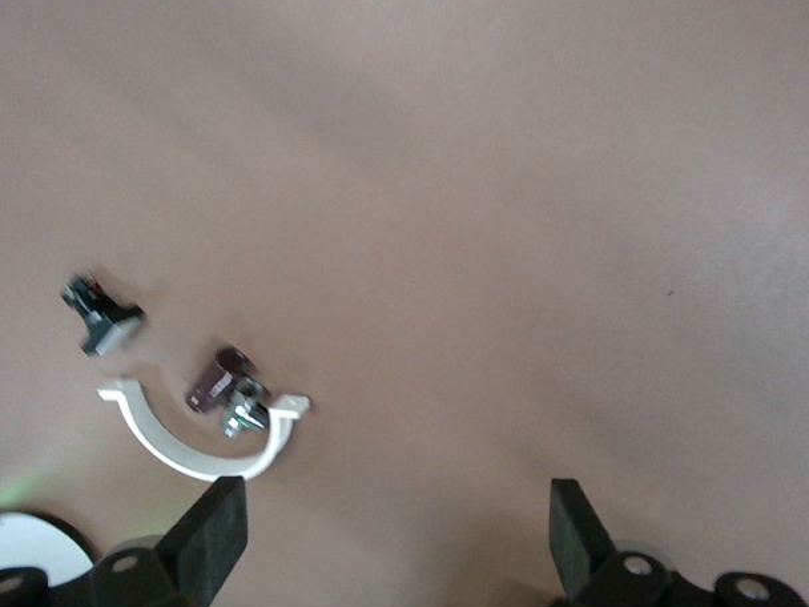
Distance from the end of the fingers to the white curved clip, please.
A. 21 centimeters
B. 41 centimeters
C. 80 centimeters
B
